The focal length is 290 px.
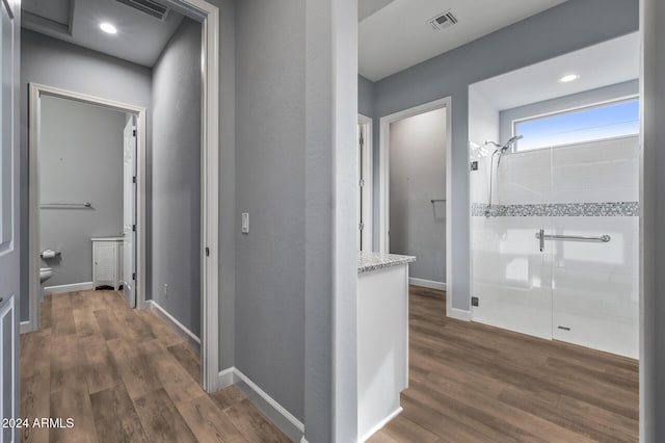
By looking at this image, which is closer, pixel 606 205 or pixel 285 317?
pixel 285 317

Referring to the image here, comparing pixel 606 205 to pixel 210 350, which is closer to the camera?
pixel 210 350

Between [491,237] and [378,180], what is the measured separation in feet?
4.99

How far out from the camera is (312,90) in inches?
47.9

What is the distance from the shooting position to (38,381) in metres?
1.84

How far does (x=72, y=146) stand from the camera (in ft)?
13.5

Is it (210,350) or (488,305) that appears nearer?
(210,350)

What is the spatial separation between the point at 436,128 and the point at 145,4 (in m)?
3.89

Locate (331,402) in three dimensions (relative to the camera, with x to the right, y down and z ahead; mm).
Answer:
(-2, 715, 1128)

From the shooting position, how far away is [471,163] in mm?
3004

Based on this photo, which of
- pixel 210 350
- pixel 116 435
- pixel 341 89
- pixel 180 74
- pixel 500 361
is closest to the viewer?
pixel 341 89

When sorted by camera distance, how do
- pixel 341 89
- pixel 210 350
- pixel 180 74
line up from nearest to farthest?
pixel 341 89
pixel 210 350
pixel 180 74

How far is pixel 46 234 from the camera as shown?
392 cm

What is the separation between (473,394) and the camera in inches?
69.1

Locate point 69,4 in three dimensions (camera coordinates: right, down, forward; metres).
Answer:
(-2.25, -1.85, 2.44)

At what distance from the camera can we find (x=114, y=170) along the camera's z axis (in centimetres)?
443

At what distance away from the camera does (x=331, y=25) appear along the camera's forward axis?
1.12 meters

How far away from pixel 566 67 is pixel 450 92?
99cm

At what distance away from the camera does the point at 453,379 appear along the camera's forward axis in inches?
75.9

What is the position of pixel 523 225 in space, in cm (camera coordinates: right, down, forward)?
(196, 4, 294)

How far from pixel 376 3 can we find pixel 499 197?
2301 mm

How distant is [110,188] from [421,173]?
4.90m

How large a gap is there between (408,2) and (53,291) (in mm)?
5454
